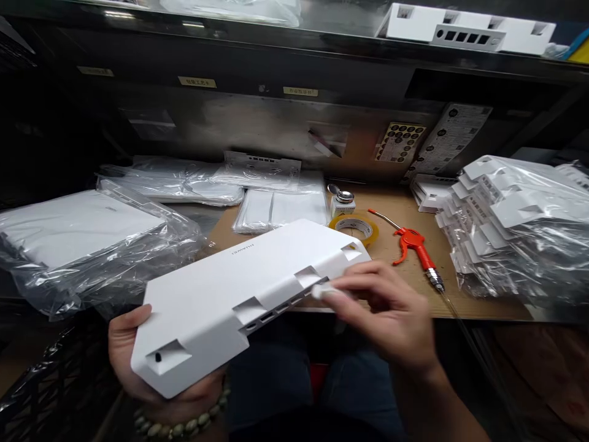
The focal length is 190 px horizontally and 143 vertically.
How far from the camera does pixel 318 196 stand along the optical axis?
52.9 centimetres

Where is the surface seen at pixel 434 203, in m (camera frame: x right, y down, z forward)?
(0.382, -0.064, 0.466)

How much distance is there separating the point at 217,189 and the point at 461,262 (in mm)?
608

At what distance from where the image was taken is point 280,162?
605mm

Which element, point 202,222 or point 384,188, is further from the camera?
point 384,188

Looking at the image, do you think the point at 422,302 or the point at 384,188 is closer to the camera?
the point at 422,302

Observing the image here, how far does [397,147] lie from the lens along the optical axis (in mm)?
507

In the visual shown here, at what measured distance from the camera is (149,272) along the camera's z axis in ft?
1.154

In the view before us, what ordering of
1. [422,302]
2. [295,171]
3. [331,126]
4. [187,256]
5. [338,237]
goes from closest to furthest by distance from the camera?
[422,302]
[338,237]
[187,256]
[331,126]
[295,171]

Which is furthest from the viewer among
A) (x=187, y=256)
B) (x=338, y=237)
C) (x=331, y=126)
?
(x=331, y=126)

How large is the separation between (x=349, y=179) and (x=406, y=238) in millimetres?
329

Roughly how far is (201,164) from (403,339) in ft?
2.222

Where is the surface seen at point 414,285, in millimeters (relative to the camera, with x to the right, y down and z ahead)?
(243, 174, 353)

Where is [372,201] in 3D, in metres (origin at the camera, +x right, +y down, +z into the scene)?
(0.242, -0.081, 0.559)

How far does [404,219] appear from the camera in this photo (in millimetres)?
485

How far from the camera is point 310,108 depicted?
0.742 metres

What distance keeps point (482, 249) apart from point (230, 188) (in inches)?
22.64

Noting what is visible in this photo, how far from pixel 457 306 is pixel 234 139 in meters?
0.884

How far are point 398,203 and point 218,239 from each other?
507 millimetres

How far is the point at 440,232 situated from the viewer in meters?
0.447

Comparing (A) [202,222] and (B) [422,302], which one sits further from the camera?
(A) [202,222]

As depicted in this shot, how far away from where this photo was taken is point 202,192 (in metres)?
0.522

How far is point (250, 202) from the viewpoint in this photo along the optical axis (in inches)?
20.14
